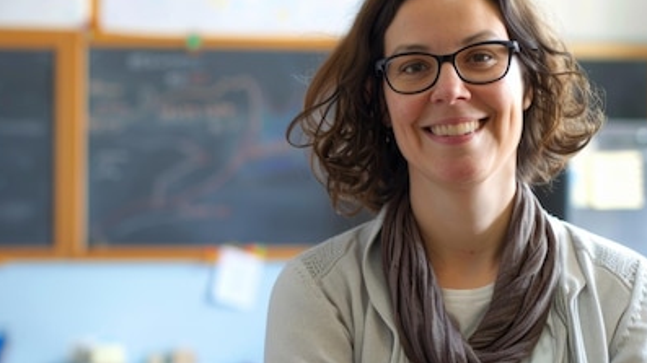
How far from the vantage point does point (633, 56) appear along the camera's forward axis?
14.9 ft

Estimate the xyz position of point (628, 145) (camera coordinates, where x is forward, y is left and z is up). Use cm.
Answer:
(405, -110, 13)

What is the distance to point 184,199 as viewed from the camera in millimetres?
4354

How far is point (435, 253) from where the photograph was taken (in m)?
1.52

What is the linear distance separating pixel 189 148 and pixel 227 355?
0.81 m

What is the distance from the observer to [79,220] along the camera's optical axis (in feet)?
14.1

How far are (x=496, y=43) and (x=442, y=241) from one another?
275mm

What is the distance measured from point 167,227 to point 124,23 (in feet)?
2.63

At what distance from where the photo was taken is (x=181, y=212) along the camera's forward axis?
171 inches

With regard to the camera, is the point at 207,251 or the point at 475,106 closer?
the point at 475,106

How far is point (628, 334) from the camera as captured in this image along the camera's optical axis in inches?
56.8

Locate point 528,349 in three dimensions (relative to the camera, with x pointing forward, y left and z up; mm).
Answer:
(1424, -261, -214)

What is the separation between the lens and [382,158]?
64.1 inches

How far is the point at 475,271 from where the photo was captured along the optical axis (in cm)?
151

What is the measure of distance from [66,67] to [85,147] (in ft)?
1.02

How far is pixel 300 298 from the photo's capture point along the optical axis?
150cm

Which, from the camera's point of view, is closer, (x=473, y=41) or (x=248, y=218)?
(x=473, y=41)

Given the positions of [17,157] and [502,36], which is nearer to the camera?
[502,36]

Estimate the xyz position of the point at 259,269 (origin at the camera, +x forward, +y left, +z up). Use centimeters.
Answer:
(436, 25, -34)

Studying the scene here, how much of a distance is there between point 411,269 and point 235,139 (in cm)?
298

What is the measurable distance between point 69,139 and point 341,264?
2962 mm
